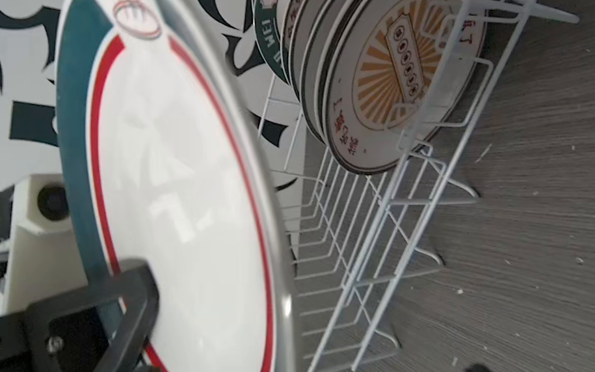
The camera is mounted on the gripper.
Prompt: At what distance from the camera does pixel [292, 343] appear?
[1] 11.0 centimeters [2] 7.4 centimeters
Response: [1]

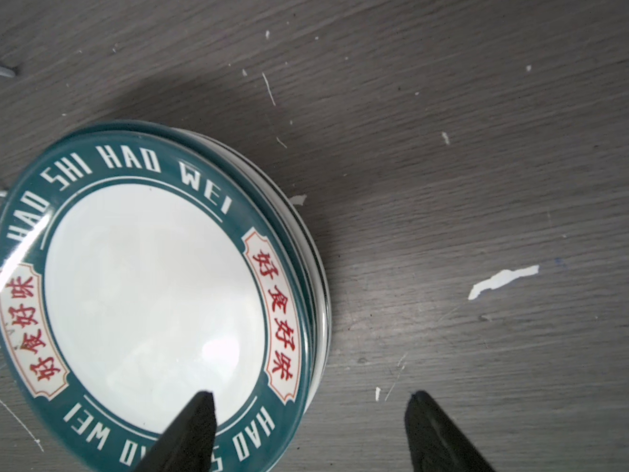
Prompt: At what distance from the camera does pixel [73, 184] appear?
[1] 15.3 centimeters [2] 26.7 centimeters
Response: [1]

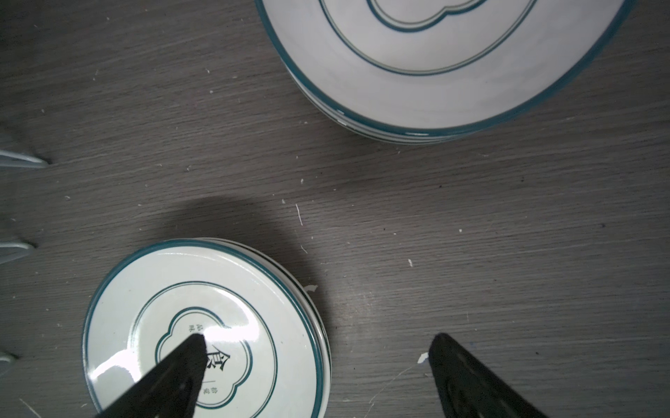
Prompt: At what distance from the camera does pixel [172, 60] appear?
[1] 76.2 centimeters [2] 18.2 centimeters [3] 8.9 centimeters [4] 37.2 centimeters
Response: [2]

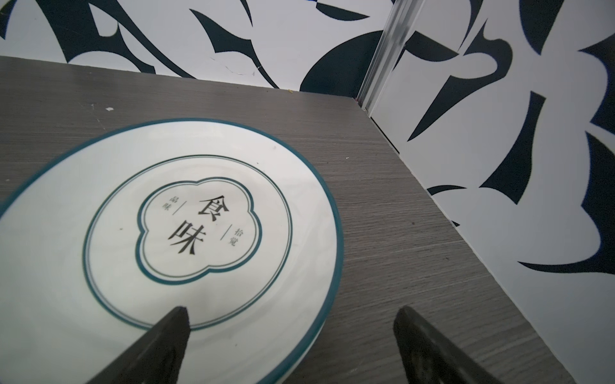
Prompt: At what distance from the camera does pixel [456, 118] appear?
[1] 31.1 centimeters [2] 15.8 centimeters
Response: [1]

